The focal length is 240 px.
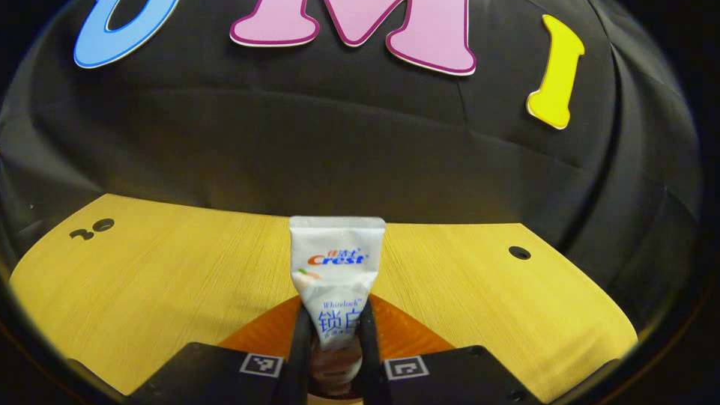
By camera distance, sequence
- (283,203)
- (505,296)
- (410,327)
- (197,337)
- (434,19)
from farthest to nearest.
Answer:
1. (283,203)
2. (505,296)
3. (434,19)
4. (197,337)
5. (410,327)

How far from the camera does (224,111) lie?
0.921ft

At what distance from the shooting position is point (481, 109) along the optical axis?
322mm

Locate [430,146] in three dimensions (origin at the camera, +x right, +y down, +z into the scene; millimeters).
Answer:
(113, -100, 360)

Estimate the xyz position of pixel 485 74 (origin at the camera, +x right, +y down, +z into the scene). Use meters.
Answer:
(0.201, -0.220, 0.284)

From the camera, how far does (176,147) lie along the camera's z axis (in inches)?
11.87

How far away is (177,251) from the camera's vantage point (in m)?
0.274

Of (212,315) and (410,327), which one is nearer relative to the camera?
(410,327)

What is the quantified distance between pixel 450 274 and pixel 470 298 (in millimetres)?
59

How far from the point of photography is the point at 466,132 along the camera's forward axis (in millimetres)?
347

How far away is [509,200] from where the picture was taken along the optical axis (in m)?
0.473

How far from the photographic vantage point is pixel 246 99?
277 mm

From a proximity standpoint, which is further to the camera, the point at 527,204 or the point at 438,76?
the point at 527,204

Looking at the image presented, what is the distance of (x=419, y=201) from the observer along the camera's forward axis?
0.437 m

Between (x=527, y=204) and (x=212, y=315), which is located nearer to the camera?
(x=212, y=315)

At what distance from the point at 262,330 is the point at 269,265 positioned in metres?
0.225

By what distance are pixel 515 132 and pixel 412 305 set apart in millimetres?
373

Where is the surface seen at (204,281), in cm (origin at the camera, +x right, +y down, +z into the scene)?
(-19.4, 11.7, 24.1)

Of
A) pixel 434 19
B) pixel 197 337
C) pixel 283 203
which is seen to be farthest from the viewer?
pixel 283 203

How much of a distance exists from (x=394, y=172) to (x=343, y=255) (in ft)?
0.937

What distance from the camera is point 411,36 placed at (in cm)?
24.2

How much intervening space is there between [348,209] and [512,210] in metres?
0.397

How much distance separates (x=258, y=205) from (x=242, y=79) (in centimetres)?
24.6
